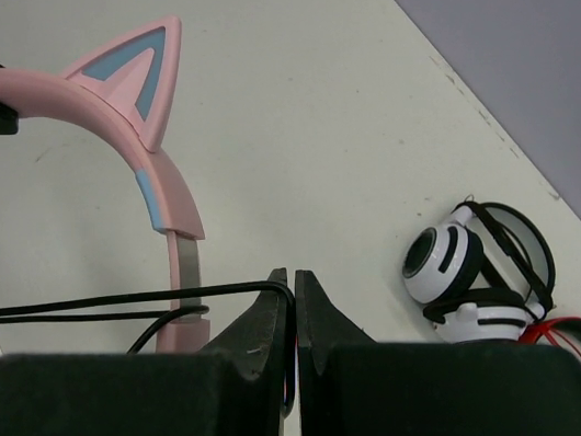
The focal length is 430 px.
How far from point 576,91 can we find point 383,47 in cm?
27.1

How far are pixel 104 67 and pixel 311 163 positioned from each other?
1.379 ft

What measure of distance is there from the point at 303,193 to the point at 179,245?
0.414 meters

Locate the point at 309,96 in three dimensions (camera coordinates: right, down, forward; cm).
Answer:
(2.7, -17.0, 60.2)

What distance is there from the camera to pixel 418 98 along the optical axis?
63.1cm

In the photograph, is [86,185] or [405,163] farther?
[405,163]

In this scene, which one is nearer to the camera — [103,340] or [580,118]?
[103,340]

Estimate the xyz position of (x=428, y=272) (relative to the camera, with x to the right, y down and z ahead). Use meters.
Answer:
(0.147, 0.058, 0.460)

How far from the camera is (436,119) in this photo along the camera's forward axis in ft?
2.043

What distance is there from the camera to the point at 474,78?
25.17 inches

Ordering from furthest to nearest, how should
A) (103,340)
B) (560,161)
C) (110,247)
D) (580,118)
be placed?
(560,161)
(580,118)
(110,247)
(103,340)

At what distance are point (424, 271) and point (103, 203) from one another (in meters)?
0.375

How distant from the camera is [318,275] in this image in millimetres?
518

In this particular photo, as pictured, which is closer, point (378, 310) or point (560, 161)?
point (378, 310)

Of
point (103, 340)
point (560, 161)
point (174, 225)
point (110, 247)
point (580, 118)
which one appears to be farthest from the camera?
point (560, 161)

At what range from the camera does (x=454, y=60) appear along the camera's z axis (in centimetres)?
65.4

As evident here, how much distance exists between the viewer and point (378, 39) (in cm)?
65.7

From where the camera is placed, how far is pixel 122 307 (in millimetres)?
473

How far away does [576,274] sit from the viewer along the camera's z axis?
0.573 m

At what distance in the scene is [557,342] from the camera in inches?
19.79

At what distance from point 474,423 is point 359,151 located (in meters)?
0.569

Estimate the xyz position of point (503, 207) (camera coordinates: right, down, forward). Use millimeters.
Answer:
(274, -13, 547)

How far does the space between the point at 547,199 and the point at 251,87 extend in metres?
0.449
